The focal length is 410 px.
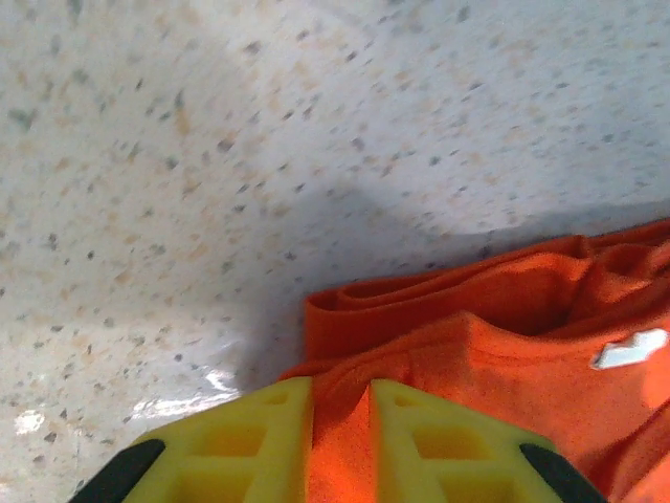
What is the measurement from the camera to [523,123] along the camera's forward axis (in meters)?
0.130

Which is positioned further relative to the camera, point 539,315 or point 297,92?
point 539,315

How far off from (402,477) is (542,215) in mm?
119

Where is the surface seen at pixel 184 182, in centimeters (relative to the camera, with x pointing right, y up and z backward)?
(-3.6, 1.6, -9.9)

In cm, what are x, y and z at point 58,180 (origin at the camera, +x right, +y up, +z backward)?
(-6.1, 1.5, -8.9)

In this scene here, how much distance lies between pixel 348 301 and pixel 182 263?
0.046m

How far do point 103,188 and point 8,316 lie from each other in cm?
3.7

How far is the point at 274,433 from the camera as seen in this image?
66mm

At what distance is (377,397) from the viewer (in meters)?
0.080

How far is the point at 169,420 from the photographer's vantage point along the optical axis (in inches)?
4.51

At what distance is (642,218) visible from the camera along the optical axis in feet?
0.542

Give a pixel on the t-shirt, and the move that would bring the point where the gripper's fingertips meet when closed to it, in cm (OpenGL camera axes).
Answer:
(492, 346), offset (4.5, 0.6, -2.7)

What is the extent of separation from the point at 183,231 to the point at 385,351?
0.195 ft

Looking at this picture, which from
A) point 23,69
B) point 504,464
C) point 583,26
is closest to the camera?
point 504,464

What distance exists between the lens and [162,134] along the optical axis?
0.094m

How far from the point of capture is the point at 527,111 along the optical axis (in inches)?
5.09

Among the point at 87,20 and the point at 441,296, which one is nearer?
the point at 87,20

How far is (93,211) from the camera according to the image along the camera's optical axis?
0.305ft
